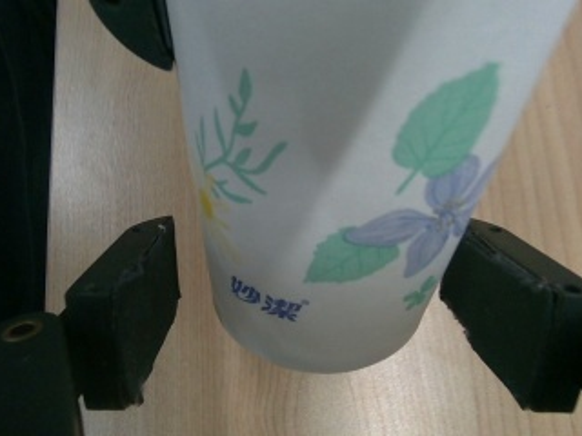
[request] Do you think the spot at (226, 309) or the spot at (110, 324) is closer to the camera?
[reply] The spot at (110, 324).
[request] how far away is the spot at (170, 311) from the camera in this shot
[reply] 87 mm.
[request] From this vantage point, how far off is the spot at (339, 198)?
[reply] 67 mm.
[request] The spot at (233, 358) further away than the spot at (317, 177)?
[reply] Yes.
